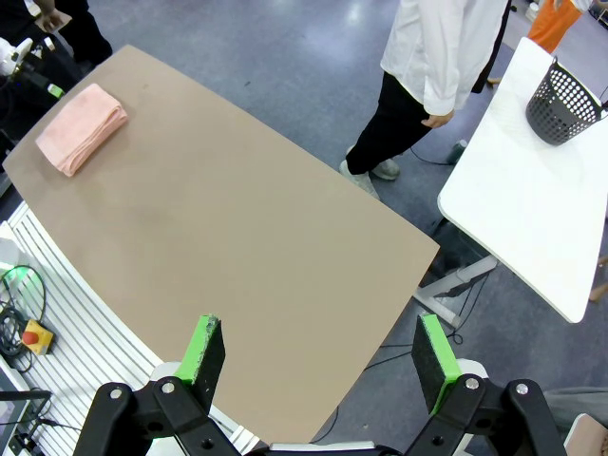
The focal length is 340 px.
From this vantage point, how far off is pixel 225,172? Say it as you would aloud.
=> eighty-two centimetres
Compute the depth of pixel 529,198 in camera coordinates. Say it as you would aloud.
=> eighty-eight centimetres
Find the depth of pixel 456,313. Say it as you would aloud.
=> one hundred sixty-five centimetres
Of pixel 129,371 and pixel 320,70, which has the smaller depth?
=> pixel 129,371
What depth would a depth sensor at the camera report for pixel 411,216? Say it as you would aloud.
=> one hundred eighty-two centimetres
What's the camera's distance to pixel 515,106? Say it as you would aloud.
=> one hundred one centimetres
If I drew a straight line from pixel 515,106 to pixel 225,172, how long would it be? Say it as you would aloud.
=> one hundred one centimetres
